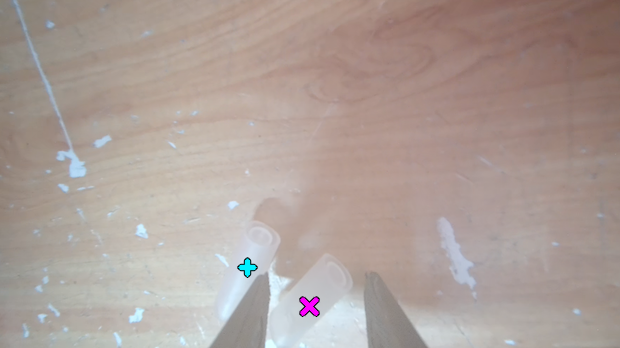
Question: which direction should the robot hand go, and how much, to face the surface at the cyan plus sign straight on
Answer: Left by 0.027 metres, then up by 0.005 metres.

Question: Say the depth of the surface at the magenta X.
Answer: 0.094 metres.

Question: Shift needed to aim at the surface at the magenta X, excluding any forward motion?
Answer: Left by 0.002 metres, then down by 0.007 metres.

